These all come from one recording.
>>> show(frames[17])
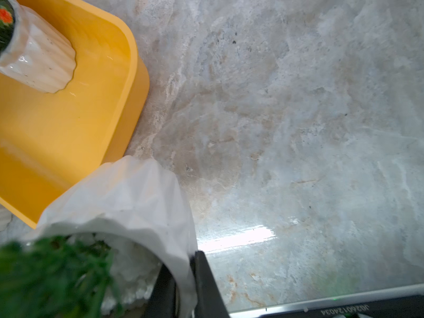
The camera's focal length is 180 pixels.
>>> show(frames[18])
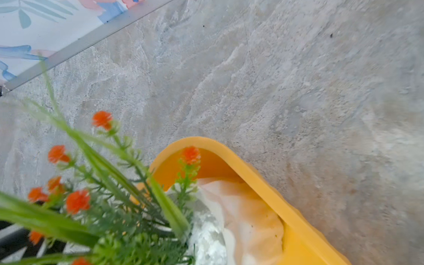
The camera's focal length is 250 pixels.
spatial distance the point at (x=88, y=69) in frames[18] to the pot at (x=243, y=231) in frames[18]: 31 centimeters
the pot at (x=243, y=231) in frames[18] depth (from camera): 15 centimeters
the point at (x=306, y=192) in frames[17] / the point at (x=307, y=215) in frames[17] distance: 3 centimeters
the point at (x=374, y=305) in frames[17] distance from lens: 24 centimeters
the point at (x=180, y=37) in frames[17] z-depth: 27 centimeters
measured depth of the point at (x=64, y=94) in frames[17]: 28 centimeters
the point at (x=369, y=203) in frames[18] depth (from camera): 16 centimeters
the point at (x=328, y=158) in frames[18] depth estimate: 18 centimeters
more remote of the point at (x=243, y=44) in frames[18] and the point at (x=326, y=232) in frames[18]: the point at (x=243, y=44) in frames[18]
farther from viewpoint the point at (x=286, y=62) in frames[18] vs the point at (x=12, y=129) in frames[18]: the point at (x=12, y=129) in frames[18]
